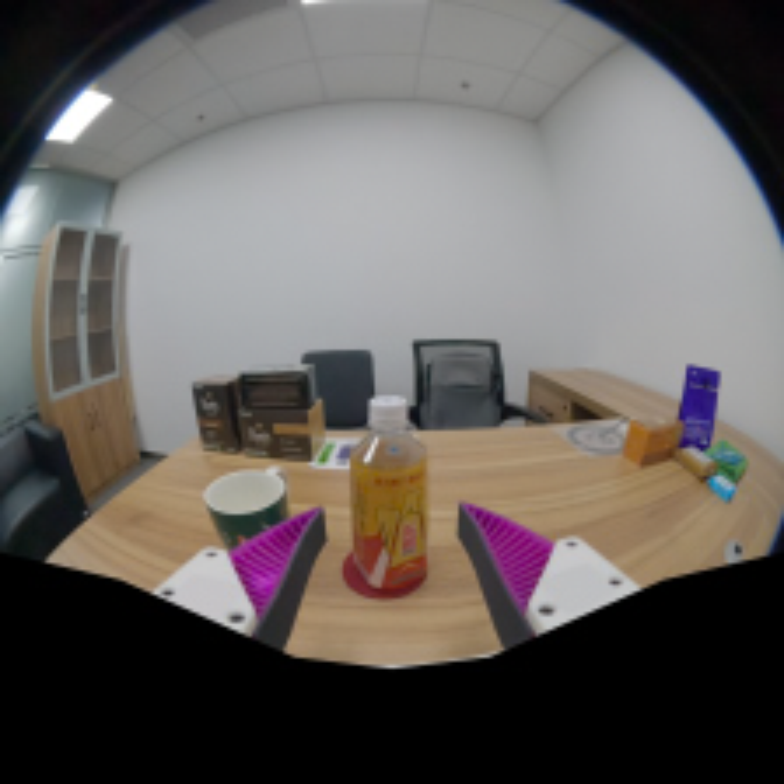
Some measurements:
Q1. To swap the places of the mug and the bottle at pixel <386, 467>, which way in the image must the mug move, right or left?
A1. Right

Q2. Suppose the mug is rotated so it points at the bottle at pixel <386, 467>. Does it then point left or right in the camera's view?
A2. Right

Q3. Between saying the orange box at pixel <649, 442> is on the photo's right and saying it is on the photo's left, which is accurate, the second or the first?
A3. The first

